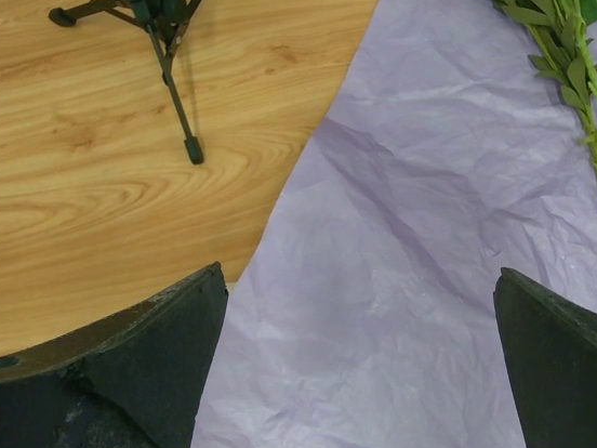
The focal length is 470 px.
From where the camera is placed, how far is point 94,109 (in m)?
0.419

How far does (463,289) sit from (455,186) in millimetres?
82

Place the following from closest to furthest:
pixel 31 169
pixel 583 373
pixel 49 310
pixel 583 373, pixel 49 310, pixel 31 169

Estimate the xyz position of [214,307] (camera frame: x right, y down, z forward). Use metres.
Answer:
(-0.024, 0.025, 0.142)

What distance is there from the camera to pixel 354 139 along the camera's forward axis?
1.156 ft

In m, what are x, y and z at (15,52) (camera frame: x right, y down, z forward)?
(-0.245, -0.151, 0.444)

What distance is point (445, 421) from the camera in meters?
0.285

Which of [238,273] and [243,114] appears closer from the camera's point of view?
[238,273]

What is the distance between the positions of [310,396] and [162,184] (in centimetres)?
21.0

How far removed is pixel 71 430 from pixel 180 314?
0.137 ft

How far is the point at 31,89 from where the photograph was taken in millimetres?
433

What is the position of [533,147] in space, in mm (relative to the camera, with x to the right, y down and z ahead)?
(184, -60, 343)

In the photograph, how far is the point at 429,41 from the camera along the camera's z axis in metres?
0.377

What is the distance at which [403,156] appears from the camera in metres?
0.359

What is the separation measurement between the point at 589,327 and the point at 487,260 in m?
0.242

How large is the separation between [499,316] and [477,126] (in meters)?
0.257

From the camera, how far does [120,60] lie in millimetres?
424

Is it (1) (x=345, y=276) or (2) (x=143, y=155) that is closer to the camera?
(1) (x=345, y=276)

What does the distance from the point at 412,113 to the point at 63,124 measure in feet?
0.960

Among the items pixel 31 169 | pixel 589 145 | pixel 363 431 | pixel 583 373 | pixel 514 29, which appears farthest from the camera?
pixel 31 169

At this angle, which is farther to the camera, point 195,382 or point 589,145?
point 589,145

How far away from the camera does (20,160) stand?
421 millimetres

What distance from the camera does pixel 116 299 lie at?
382mm
